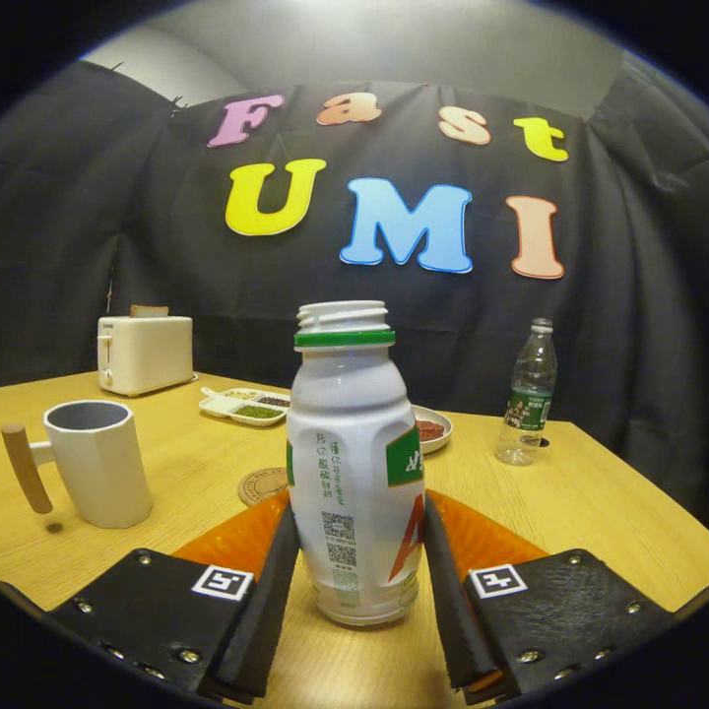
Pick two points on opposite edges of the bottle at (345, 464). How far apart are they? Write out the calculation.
Actual span ≈ 4.8 cm
Edge pixels: (288, 467), (423, 461)
Span in pixels = √((423 − 288)² + (467 − 461)²) = 135 px
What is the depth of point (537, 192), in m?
0.700
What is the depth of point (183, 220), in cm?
79.9
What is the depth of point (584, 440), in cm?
47.7
